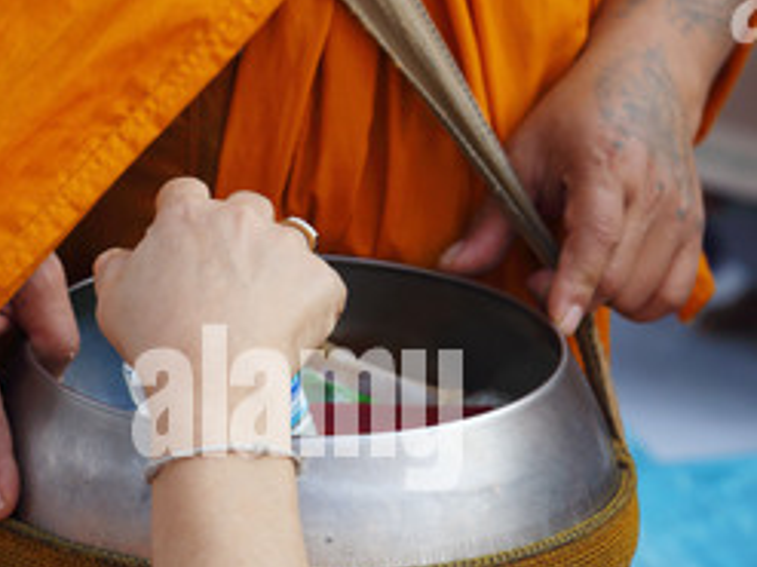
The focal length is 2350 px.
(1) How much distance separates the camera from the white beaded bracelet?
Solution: 78.6 cm
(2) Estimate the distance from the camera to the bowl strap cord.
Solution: 97.4 cm
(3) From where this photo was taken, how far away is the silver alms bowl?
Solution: 86.4 cm
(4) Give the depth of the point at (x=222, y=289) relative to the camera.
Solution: 82.2 cm
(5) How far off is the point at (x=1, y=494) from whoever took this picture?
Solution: 90.8 cm
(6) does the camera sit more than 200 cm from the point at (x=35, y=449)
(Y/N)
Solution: N
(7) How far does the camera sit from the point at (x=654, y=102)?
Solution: 105.8 cm
